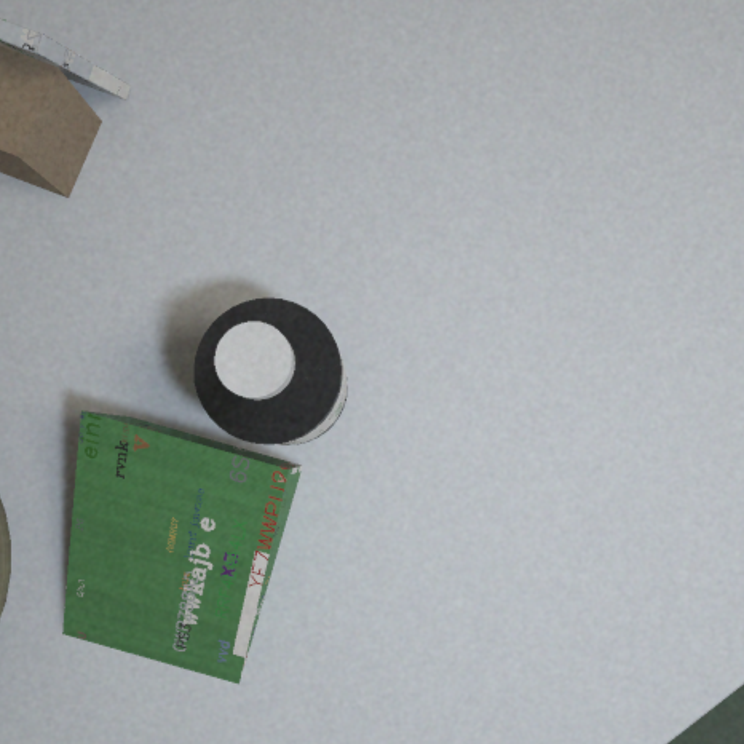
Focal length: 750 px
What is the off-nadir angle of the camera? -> 6 degrees
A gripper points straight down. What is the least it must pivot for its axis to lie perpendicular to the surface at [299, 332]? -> 54 degrees
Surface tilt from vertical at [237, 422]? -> 36 degrees
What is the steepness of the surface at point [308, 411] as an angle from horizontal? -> 54 degrees
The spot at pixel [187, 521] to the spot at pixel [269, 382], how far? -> 12 centimetres
